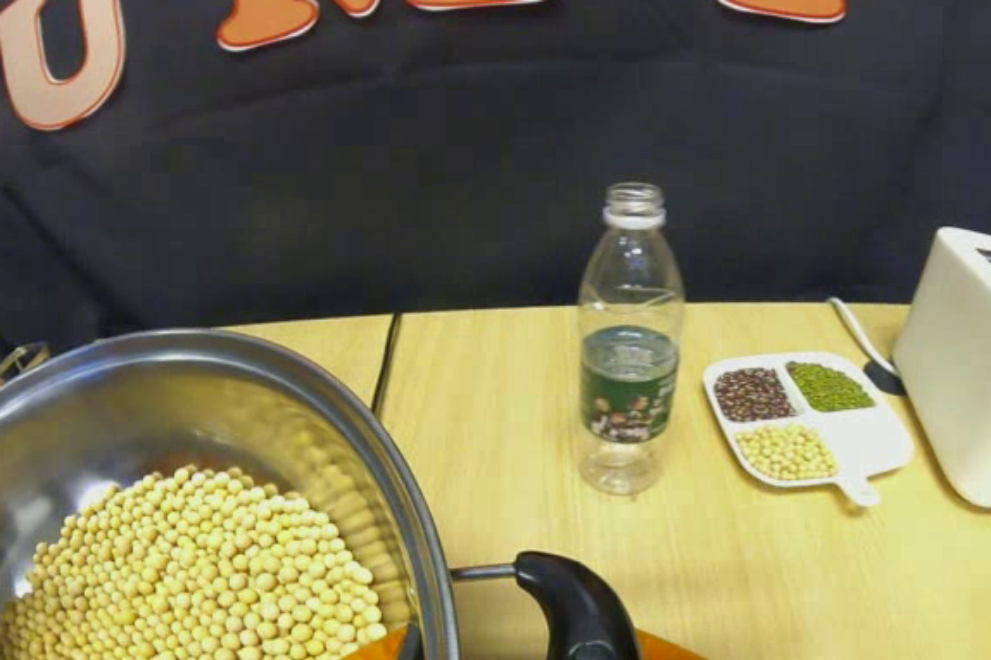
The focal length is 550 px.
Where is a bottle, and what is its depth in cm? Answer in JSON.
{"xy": [634, 287], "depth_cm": 27.6}
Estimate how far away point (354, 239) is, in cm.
60.6
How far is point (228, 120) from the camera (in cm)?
47.8
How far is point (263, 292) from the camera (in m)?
0.647
